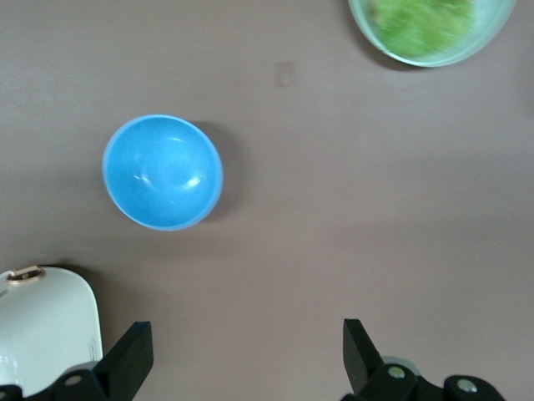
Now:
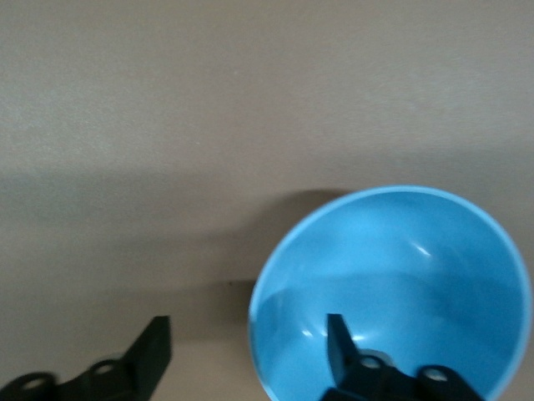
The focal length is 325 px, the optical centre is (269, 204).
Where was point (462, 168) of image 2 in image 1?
[219, 107]
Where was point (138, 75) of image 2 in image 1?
[62, 59]
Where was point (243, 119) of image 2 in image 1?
[112, 81]
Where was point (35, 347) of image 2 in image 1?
[19, 189]
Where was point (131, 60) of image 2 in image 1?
[58, 51]
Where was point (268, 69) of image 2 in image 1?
[122, 58]
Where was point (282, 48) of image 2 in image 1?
[128, 48]
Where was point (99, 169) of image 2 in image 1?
[46, 102]
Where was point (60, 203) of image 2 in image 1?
[28, 118]
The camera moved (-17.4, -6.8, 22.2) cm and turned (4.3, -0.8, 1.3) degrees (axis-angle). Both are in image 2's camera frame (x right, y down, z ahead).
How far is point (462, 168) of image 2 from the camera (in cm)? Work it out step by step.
Match in image 1: (219, 107)
Lens distortion: small
Without the rotation = (219, 107) rotated by (-4.3, 0.8, -1.3) degrees = (223, 134)
Shift in x = 223 − 462 = -239 px
Pixels from centre = 223 − 269 = -46 px
Depth = (focal length × move right − pixels from centre × move ahead) / shift = (325 × (-17.4) − (-46) × 22.2) / (-239) = (-5655 − (-1021.2)) / (-239) = -4633.8 / (-239) = 19.4 cm
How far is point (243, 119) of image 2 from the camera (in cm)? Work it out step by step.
Match in image 1: (112, 81)
Lens distortion: small
Without the rotation = (112, 81) rotated by (-4.3, 0.8, -1.3) degrees = (119, 112)
Shift in x = 119 − 243 = -124 px
Pixels from centre = 119 − 269 = -150 px
Depth = (focal length × move right − pixels from centre × move ahead) / shift = (325 × (-17.4) − (-150) × 22.2) / (-124) = (-5655 − (-3330)) / (-124) = -2325 / (-124) = 18.8 cm
